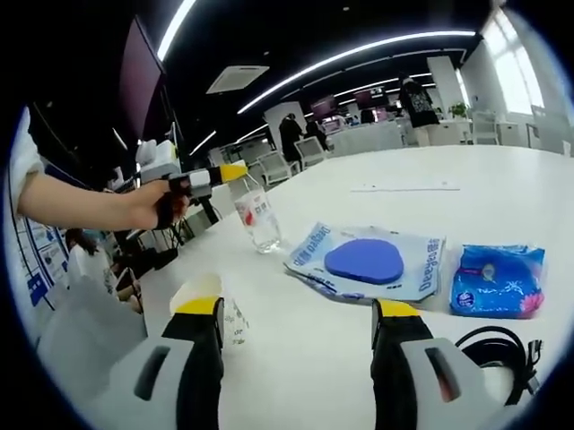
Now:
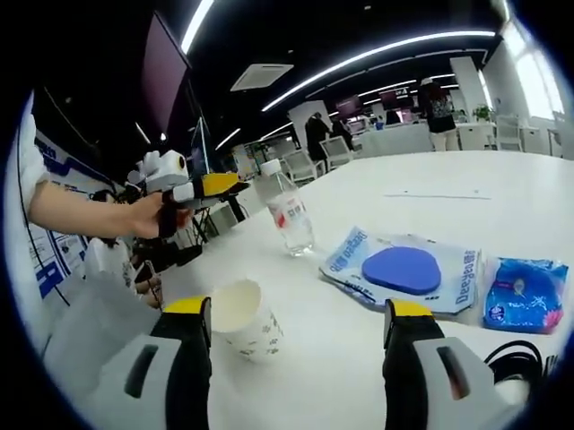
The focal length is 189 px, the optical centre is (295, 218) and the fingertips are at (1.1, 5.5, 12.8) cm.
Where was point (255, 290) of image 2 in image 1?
[216, 282]
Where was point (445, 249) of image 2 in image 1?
[408, 239]
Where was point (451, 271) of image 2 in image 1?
[414, 260]
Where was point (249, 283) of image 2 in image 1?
[212, 276]
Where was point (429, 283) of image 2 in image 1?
[390, 272]
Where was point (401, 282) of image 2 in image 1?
[362, 273]
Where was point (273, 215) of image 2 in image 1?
[241, 214]
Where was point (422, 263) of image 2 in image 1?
[384, 254]
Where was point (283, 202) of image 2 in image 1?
[251, 201]
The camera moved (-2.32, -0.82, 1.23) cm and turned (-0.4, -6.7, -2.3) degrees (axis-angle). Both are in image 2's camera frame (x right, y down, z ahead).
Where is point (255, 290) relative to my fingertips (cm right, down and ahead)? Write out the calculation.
In image 1: (216, 282)
Lens distortion: too large to triangulate
Depth: about 17.2 cm
Right of the camera: about -3.9 cm
Down from the camera: about 7.1 cm
From the fingertips = (right, down, depth) - fingertips = (-3.9, 7.1, 17.2) - (1.1, 5.5, 12.8) = (-5.0, 1.6, 4.4) cm
Would the fingertips close on that exact spot? no
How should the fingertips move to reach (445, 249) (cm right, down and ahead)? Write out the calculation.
In image 1: (408, 239)
Lens distortion: too large to triangulate
Depth: about 19.3 cm
Right of the camera: about 20.1 cm
Down from the camera: about 4.2 cm
From the fingertips = (right, down, depth) - fingertips = (20.1, 4.2, 19.3) - (1.1, 5.5, 12.8) = (19.0, -1.3, 6.5) cm
Would the fingertips close on that exact spot? no
